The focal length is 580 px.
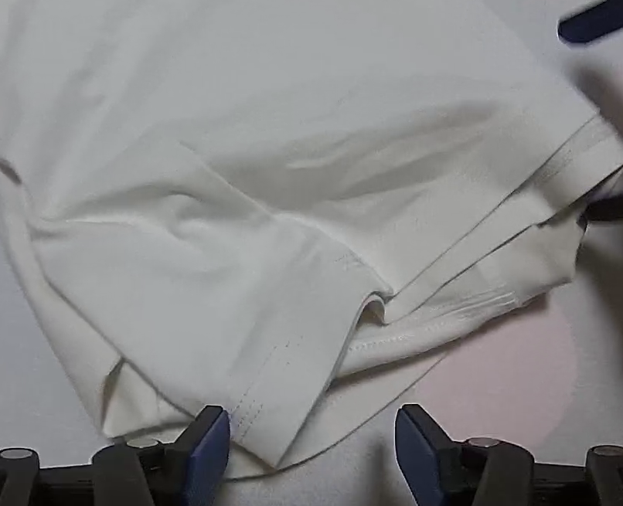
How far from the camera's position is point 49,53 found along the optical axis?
0.212 metres

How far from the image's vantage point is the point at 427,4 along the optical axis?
23.5 cm

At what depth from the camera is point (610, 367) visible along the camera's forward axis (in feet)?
0.649

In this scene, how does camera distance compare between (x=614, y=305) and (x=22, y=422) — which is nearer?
(x=22, y=422)

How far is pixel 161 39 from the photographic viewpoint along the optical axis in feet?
0.717

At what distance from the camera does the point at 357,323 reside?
186 millimetres

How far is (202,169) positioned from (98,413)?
8.9cm

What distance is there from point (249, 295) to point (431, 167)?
77 mm

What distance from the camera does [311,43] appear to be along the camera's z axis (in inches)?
8.71

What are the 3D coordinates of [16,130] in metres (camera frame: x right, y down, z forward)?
(-0.114, -0.049, 0.200)

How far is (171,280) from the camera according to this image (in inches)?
7.26

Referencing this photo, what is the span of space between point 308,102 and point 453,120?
5.2 centimetres

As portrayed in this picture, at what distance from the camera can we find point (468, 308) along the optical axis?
19.2 centimetres

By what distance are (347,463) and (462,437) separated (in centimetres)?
4.1

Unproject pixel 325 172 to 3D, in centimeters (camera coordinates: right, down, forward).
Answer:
(0.5, -2.7, 19.4)

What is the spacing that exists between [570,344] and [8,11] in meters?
0.274

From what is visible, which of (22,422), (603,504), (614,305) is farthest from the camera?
(614,305)

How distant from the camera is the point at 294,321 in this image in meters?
0.181

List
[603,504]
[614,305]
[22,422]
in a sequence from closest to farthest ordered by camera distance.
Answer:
[603,504], [22,422], [614,305]

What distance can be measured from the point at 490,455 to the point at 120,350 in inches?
4.78

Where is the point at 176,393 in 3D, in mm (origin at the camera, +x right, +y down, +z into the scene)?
(-42, 43, 170)

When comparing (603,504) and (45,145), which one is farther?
(45,145)

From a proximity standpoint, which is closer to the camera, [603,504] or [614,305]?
[603,504]
